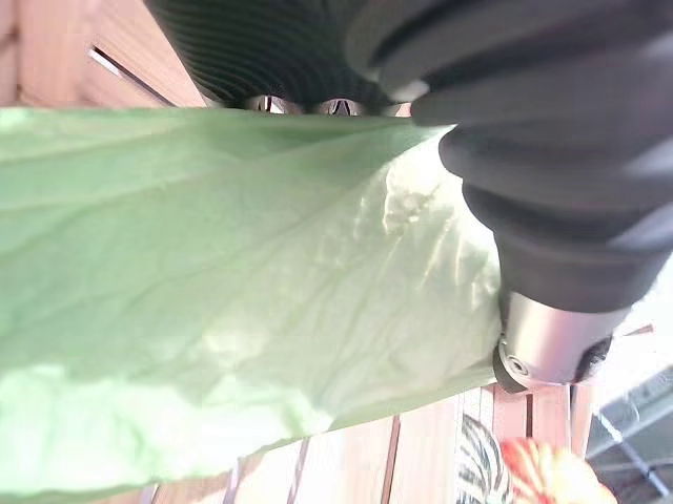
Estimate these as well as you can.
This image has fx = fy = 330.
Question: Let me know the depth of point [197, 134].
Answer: 4.3 inches

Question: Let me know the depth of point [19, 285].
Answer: 4.2 inches

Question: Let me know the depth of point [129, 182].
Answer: 4.4 inches

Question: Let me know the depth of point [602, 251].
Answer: 2.7 inches

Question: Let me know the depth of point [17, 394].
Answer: 4.1 inches

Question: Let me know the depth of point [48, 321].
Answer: 4.4 inches

